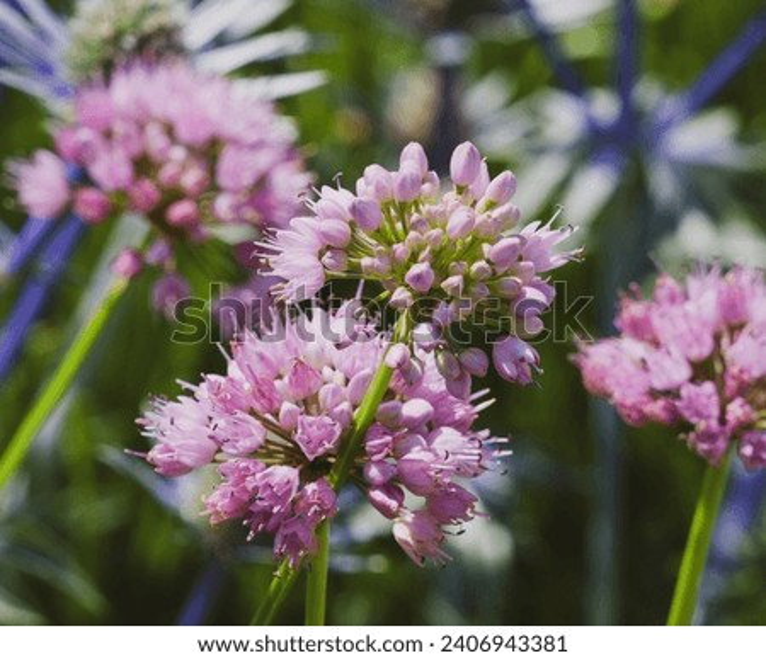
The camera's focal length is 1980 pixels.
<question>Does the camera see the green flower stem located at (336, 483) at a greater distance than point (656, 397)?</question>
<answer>No.</answer>
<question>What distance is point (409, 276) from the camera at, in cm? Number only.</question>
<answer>24.8</answer>
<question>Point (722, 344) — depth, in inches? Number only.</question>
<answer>11.4</answer>
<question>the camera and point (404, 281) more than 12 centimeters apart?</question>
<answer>Yes.</answer>
